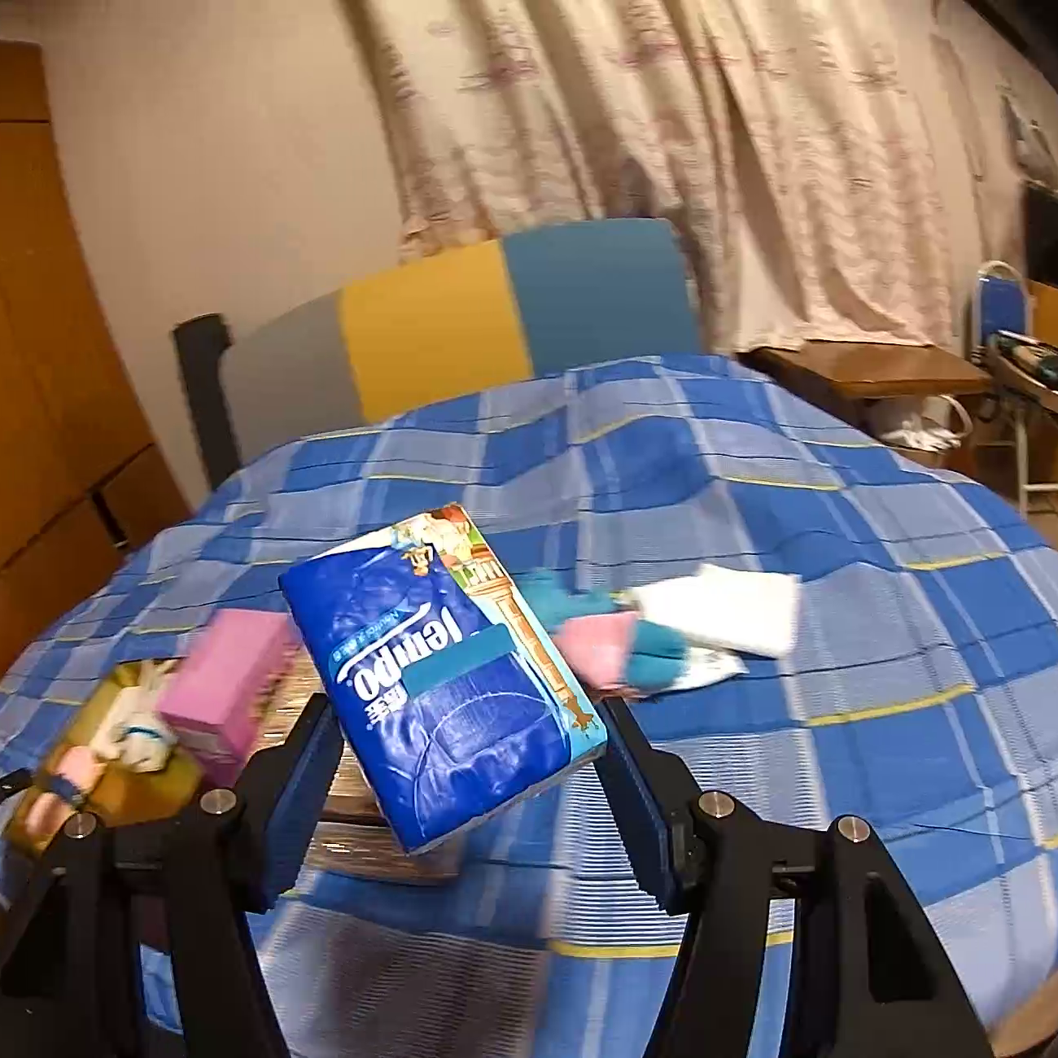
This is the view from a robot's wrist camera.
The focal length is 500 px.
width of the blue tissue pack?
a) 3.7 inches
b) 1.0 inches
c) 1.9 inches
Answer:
c) 1.9 inches
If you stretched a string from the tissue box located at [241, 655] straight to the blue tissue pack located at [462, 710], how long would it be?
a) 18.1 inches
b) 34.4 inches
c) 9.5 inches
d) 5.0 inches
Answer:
c) 9.5 inches
